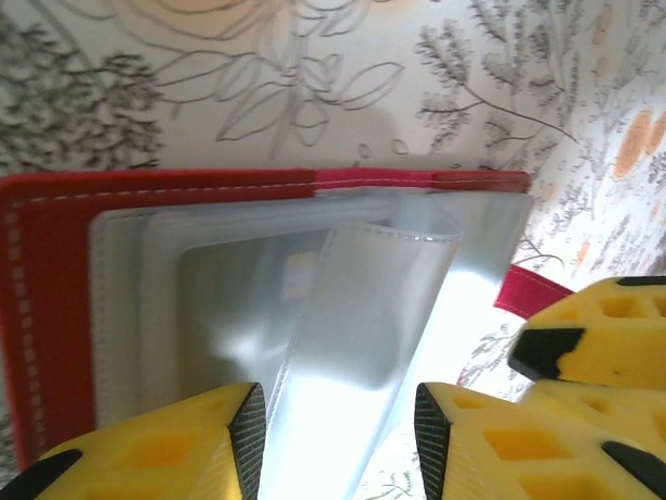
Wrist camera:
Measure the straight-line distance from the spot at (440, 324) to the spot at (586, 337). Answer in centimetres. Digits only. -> 4.4
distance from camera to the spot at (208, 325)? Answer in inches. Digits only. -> 3.4
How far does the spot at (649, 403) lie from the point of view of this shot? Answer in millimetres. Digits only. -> 87
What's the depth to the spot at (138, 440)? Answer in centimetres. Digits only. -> 6.8
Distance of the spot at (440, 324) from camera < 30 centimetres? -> yep
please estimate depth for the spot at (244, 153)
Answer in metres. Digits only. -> 0.085
